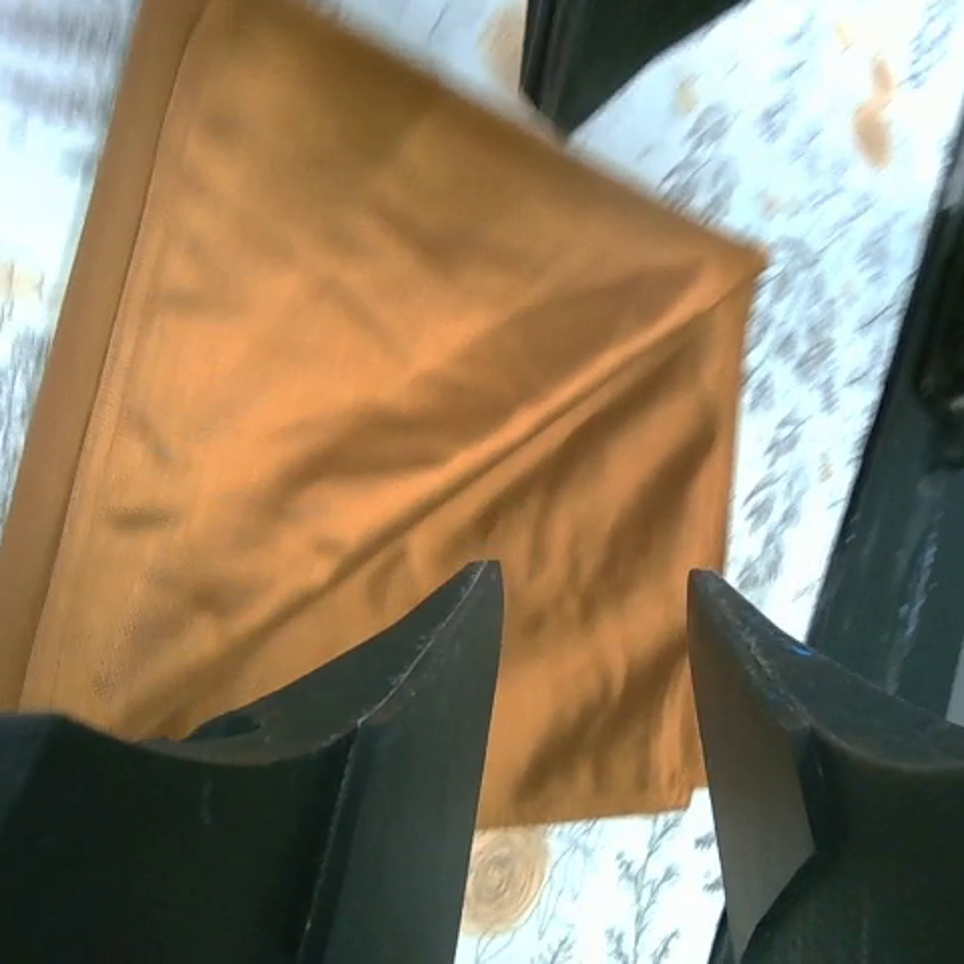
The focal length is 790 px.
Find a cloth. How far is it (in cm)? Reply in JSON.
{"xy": [376, 346], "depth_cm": 24.6}
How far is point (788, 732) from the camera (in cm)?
7.3
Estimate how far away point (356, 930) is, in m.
0.068
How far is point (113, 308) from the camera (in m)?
0.205
